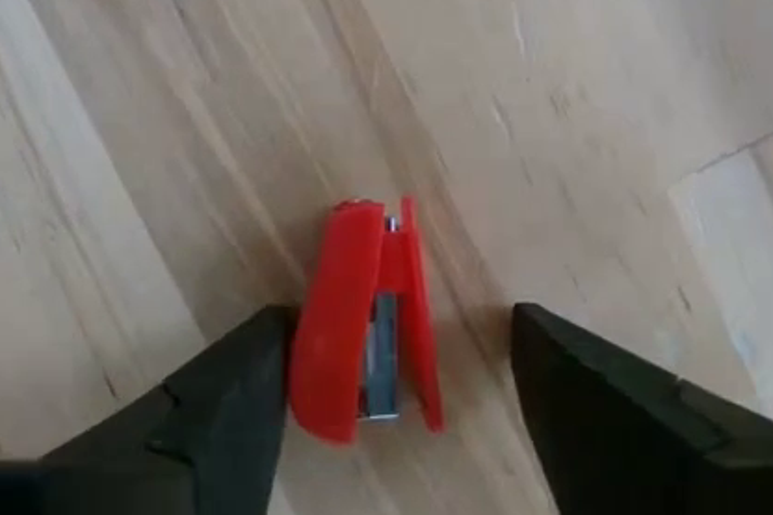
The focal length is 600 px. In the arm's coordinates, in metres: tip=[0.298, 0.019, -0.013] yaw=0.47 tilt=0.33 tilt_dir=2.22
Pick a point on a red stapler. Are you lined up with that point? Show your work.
Red stapler: pixel (366, 311)
Going straight down, the gripper lands at: (409, 328)
Gap right in the picture ≈ -0.007 m
Gap up in the picture ≈ 0.006 m
Picture right, in the arm's axes = (cos(yaw), sin(yaw)) = (cos(0.47), sin(0.47)) = (0.892, 0.453)
Picture up, in the arm's axes = (-sin(yaw), cos(yaw)) = (-0.453, 0.892)
Move = gap right · picture right + gap up · picture up = -0.007 · (0.892, 0.453) + 0.006 · (-0.453, 0.892) = (-0.009, 0.002) m
Target = tip + move = (0.298, 0.019) + (-0.009, 0.002) = (0.289, 0.021) m
Length of the move = √((-0.009)² + 0.002²) = 0.009 m
Lined up (within 0.02 m)? 0.009 < 0.02, so yes
